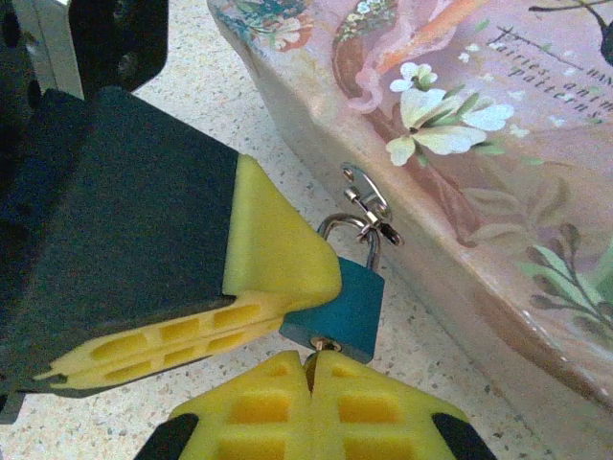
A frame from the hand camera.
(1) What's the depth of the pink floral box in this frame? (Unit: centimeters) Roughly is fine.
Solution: 9
